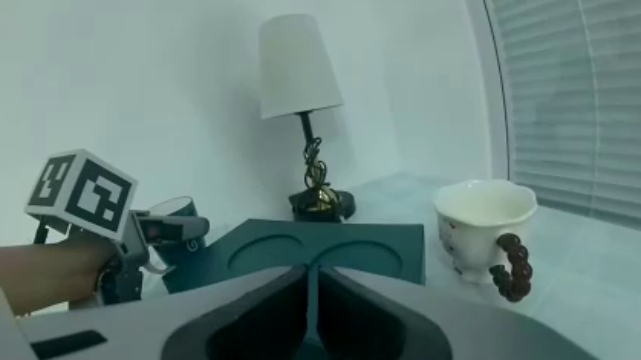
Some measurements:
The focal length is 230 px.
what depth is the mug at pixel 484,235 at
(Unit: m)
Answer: Depth: 0.164 m.
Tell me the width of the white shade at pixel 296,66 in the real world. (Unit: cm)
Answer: I'd put it at 11.9 cm.
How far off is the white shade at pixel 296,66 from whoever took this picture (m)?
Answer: Somewhere near 0.363 m.
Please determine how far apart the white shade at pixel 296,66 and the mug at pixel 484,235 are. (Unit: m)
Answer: 0.340 m
